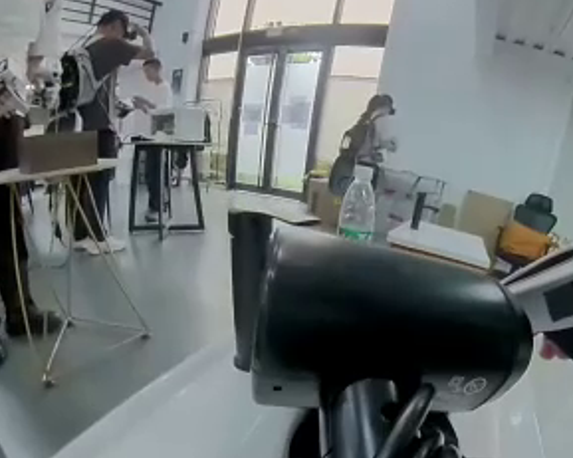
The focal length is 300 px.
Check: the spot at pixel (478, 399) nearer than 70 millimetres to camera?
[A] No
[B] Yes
[A] No
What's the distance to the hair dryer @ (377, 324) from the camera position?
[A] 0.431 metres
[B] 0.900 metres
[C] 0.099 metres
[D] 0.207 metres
[C] 0.099 metres
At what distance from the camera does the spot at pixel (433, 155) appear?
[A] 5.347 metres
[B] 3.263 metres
[B] 3.263 metres
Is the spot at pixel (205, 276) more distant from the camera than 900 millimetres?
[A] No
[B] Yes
[B] Yes
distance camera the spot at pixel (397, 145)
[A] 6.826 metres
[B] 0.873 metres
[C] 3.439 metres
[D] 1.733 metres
[C] 3.439 metres
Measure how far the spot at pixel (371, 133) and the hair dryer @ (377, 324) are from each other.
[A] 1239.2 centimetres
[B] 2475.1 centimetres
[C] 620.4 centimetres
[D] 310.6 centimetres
[D] 310.6 centimetres
